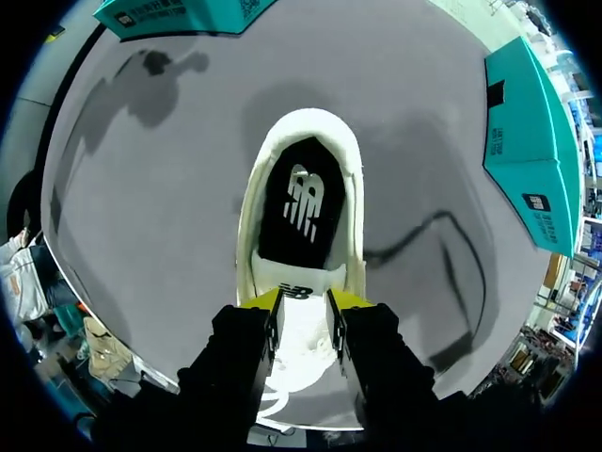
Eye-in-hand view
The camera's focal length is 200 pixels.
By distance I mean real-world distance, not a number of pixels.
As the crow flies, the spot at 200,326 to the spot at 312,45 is 16 in.
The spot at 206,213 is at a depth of 8 in.
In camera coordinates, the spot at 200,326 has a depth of 9 in.
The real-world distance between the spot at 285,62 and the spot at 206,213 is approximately 8 in.
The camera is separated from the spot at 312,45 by 7 in.
